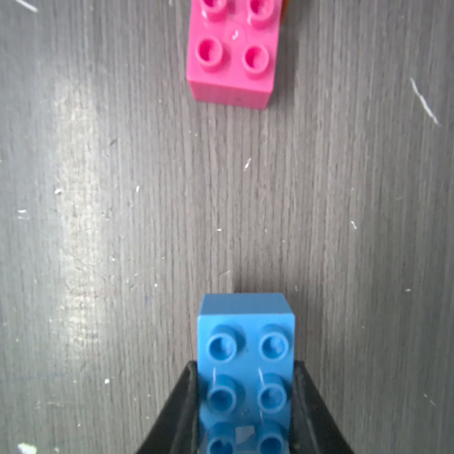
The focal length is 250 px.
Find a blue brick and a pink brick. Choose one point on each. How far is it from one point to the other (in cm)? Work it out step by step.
Blue brick: at (246, 324), depth ≈ 7.6 cm
Pink brick: at (234, 27), depth ≈ 8.8 cm
Offset in the image plane ≈ 9.1 cm
Depth offset = 8.8 − 7.6 = 1.2 cm
Distance = √(offset in the image plane² + depth offset²) = √(9.1² + 1.2²) = 9.2 cm
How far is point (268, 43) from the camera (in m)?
0.09
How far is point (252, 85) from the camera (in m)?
0.09
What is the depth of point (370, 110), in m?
0.11
